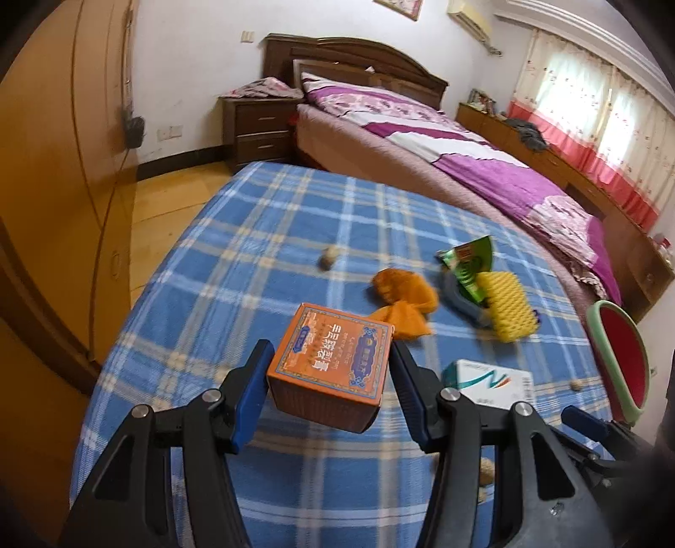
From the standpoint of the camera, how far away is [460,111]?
2618 mm

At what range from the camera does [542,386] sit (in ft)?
0.608

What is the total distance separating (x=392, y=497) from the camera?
115 millimetres

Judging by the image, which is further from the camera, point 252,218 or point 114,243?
point 114,243

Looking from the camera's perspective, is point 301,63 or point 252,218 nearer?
point 252,218

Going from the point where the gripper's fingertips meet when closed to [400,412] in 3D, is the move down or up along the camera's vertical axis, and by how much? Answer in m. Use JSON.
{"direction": "down", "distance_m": 0.058}

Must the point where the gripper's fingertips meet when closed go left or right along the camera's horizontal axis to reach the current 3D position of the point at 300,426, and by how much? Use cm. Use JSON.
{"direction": "left", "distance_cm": 2.1}

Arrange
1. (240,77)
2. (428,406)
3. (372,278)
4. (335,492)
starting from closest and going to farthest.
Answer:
1. (428,406)
2. (335,492)
3. (372,278)
4. (240,77)

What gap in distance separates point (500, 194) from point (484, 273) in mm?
739

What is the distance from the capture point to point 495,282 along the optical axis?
0.740ft

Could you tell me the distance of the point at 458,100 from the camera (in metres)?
2.500

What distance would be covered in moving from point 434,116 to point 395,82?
19.90 inches

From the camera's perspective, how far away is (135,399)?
0.123 m

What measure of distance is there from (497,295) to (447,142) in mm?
1351

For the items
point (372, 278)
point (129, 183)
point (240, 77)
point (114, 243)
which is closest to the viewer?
point (372, 278)

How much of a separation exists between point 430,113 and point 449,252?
7.424ft

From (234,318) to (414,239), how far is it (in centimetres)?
22.9

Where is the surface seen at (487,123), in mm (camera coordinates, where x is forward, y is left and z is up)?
(2382, -1908, 1932)

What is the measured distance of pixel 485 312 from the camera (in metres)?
0.220

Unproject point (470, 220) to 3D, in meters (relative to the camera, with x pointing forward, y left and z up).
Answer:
(0.396, -0.233, 0.100)

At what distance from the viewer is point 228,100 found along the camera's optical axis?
117.6 centimetres

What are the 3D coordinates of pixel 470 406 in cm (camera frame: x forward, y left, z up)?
(6.9, -4.4, -4.2)

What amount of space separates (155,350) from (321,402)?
136 mm

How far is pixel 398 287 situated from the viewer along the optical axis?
0.716ft

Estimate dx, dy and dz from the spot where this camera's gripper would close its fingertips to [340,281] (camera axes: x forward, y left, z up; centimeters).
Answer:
(10.7, -0.5, 3.2)

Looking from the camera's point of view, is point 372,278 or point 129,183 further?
point 129,183

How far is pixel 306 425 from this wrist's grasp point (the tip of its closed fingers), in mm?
62
